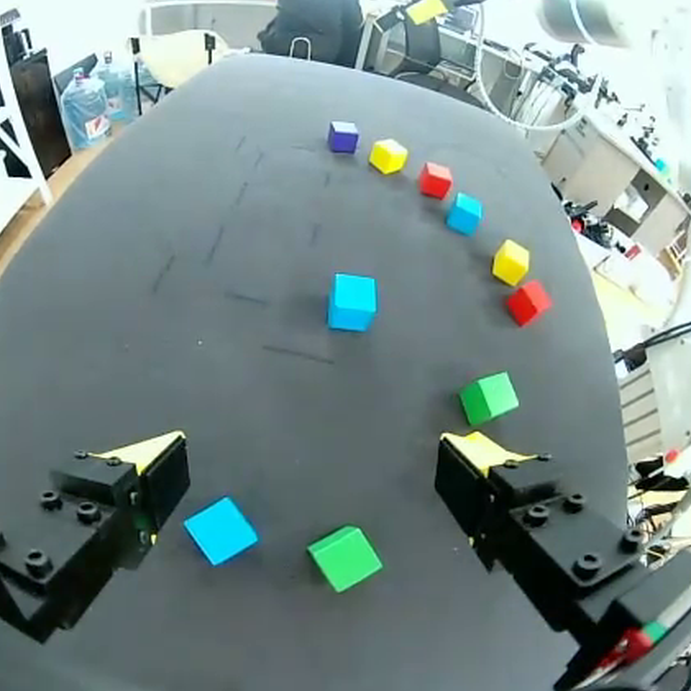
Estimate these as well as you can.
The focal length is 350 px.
Operator: Working up from the photo's lower edge, would the green cube at (345,555) be met later than the blue cube at (352,304)?
Robot: No
Operator: Picture this frame reflected across its vertical center line. On which side of the blue cube at (352,304), left or right, does the yellow cube at (512,256) land?
Robot: Left
Operator: If a banner gradually covered the image from the top down, which of the yellow cube at (512,256) or the green cube at (345,555) would be hidden first?
Robot: The yellow cube
Operator: Is pulling the yellow cube at (512,256) to the right in the photo a way to move it away from the green cube at (345,555)?
Robot: Yes
